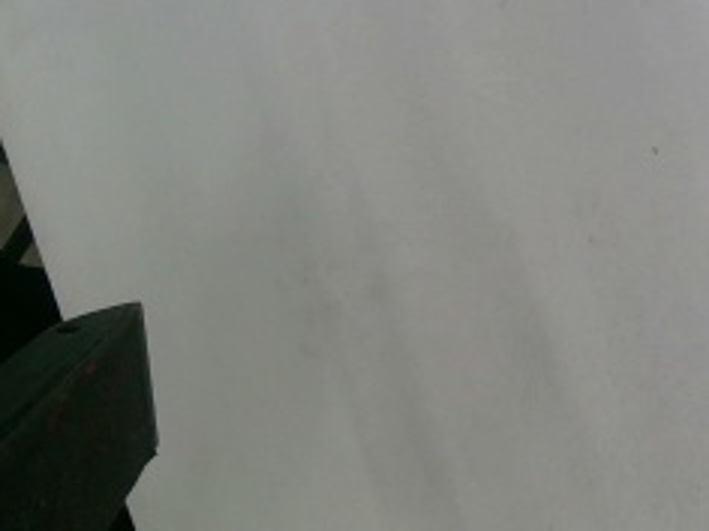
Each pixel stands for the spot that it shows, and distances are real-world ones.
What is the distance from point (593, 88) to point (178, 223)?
0.115 meters

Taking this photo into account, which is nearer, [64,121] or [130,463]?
[130,463]

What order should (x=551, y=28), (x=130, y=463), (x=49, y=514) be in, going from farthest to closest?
(x=551, y=28)
(x=130, y=463)
(x=49, y=514)

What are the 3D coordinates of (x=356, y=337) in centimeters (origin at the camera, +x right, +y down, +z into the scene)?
(0.1, 2.0, 17.6)

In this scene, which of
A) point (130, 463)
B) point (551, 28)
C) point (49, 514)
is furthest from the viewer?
point (551, 28)

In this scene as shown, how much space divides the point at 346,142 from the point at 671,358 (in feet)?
0.339

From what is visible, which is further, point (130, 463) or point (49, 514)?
point (130, 463)

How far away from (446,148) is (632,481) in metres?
0.103

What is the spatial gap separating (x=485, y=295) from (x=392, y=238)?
0.029 meters

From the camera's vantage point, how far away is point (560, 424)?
0.172 metres

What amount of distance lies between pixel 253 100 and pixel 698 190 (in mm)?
119

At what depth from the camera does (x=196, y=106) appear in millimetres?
177

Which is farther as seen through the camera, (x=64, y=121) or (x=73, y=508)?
(x=64, y=121)

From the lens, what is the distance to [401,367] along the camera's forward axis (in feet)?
0.574

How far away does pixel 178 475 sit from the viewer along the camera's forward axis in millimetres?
182

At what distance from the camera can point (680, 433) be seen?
0.169 metres

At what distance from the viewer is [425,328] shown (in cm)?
17.4

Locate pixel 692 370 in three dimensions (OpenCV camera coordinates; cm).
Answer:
(9.0, 2.8, 16.8)

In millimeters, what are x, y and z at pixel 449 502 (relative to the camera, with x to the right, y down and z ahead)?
(26, 65, 175)

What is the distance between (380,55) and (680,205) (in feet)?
0.288

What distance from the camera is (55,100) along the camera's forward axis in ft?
0.591

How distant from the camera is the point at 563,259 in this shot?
170mm

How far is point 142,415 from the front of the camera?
9.8cm
